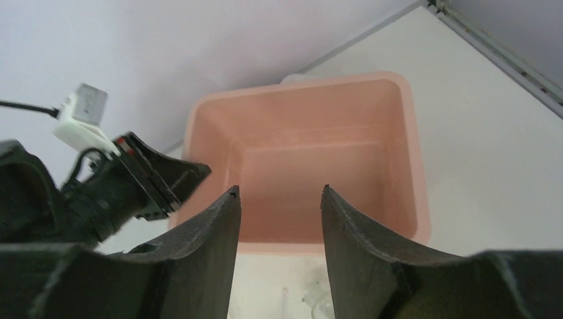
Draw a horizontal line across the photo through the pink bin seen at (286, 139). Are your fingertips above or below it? below
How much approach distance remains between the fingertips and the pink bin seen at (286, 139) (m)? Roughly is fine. 0.25 meters
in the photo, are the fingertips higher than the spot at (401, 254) yes
